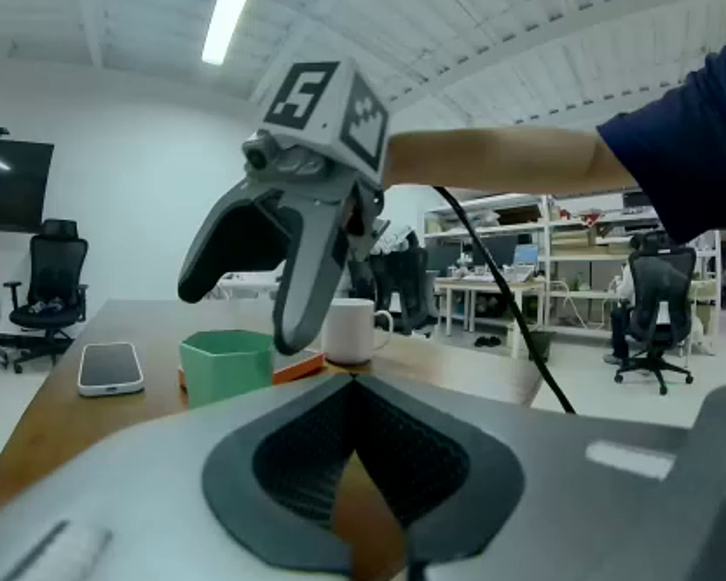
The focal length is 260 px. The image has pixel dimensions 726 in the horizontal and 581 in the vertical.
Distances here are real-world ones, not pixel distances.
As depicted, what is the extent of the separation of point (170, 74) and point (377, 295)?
320.6 centimetres

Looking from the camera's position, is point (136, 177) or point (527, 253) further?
point (527, 253)

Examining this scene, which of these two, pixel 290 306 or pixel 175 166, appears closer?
pixel 290 306

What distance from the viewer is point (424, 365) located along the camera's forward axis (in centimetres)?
40.9

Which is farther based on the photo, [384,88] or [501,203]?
[501,203]

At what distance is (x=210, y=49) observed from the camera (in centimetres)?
133.4

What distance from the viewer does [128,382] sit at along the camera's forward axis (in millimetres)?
226

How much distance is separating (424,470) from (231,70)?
135.80 inches

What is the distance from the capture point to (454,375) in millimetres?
365

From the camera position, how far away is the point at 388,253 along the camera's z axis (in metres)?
2.089

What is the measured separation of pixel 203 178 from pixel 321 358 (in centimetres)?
276.4

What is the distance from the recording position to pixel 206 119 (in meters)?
2.202

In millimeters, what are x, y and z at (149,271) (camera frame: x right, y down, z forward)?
(-2013, -119, 2057)

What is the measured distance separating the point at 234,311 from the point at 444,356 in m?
0.629

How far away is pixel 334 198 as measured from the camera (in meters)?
0.158

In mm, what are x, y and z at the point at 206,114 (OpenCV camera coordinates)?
(-1709, -1885, 2191)

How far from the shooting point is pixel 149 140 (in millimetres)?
1866

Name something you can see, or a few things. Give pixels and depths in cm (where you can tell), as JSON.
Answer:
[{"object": "white mug", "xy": [351, 330], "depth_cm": 39.7}, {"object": "green cup", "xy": [224, 365]}]
